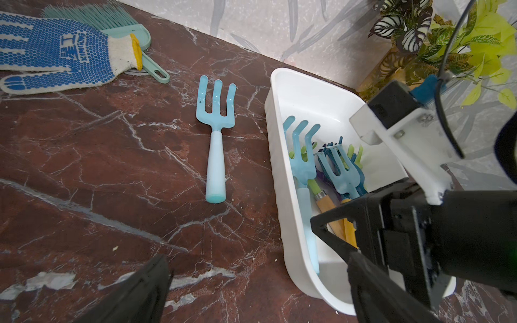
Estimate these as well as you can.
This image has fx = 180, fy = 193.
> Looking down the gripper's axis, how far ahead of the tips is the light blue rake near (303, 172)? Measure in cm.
17.6cm.
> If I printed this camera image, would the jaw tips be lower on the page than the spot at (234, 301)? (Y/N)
N.
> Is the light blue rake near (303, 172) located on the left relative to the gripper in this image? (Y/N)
N.
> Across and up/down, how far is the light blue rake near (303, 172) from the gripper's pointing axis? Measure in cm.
7.0cm to the right, then 5.2cm down.
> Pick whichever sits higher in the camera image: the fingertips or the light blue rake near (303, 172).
The light blue rake near (303, 172).
